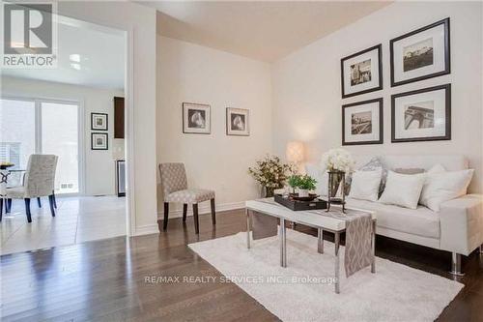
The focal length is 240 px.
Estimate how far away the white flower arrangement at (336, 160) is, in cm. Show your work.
Endpoints: (321, 160), (354, 161)
True size ≈ 27.6 cm
Apparent size = √((354 - 321)² + (161 - 160)²) = 33 px
Distance from the camera = focal length × true size / apparent size = 240 × 27.6 / 33 = 200.7 cm
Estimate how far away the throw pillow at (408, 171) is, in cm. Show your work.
Endpoints: (392, 170), (424, 170)
True size ≈ 35.9 cm
Apparent size = 424 - 392 = 32 px
Distance from the camera = focal length × true size / apparent size = 240 × 35.9 / 32 = 269.2 cm
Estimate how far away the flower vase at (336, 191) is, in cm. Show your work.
Endpoints: (343, 171), (342, 212)
True size ≈ 35.1 cm
Apparent size = √((343 - 342)² + (212 - 171)²) = 41 px
Distance from the camera = focal length × true size / apparent size = 240 × 35.1 / 41 = 205.5 cm
